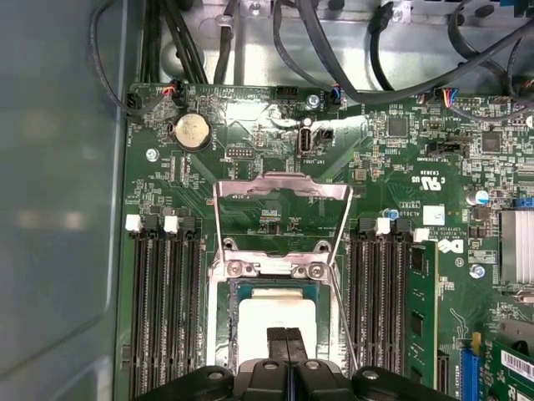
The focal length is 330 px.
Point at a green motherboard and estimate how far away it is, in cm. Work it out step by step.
Position in the image: (230, 164)
Opposite edges: (122, 243), (501, 243)
Size in the image = 501 - 122 = 379 px
True size ≈ 22.5 cm
Distance = focal length × true size / size in the image = 330 × 22.5 / 379 = 19.6 cm
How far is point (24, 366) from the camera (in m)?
0.120
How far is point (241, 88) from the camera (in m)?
0.199
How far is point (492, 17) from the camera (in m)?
0.219
